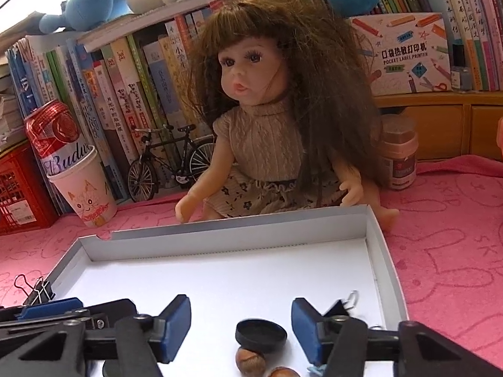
Operator: If the robot picked up the black cap near [258, 336] and carried it over to the tray near [239, 268], would it move up or down in the image?
Robot: Up.
Operator: From the doll near [280, 85], in which camera directions and by how much does the tray near [239, 268] lie? Left/right, up/down, forward/back please.
Robot: 1.4 in left / 6.3 in down / 0.5 in forward.
Operator: Can you confirm whether the black cap near [258, 336] is wider than 0.6 in? Reply YES or NO.
Robot: YES.
